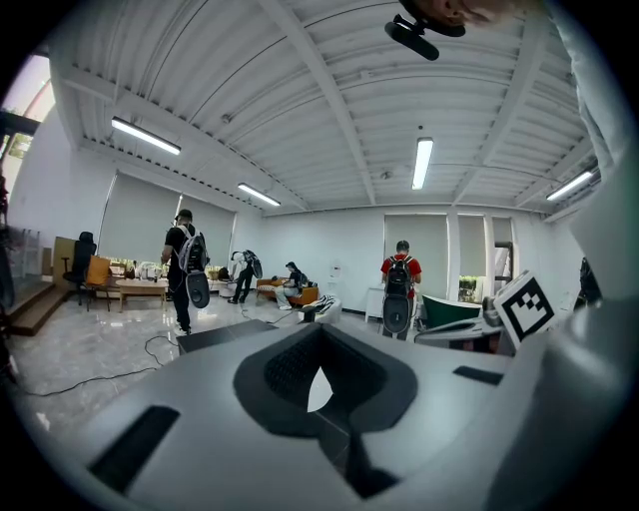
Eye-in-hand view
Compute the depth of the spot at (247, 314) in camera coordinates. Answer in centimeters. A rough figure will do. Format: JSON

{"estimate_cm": 263}

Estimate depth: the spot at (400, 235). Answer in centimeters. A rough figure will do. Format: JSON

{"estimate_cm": 331}

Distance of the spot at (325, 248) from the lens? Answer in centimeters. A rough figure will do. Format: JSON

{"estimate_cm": 396}

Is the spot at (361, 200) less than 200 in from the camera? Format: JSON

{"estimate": true}

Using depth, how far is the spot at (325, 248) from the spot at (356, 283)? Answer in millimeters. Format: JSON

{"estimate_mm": 1222}

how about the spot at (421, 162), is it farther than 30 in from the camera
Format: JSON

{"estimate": true}

